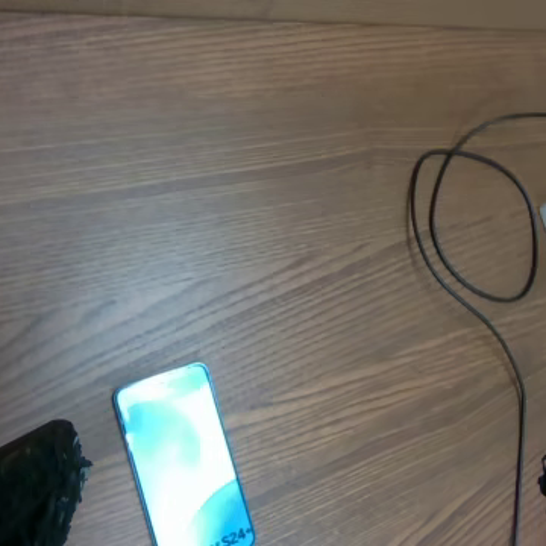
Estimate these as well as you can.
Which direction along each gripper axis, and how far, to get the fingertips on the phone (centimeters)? Left: 11.0 cm, down: 24.4 cm and forward: 21.2 cm.
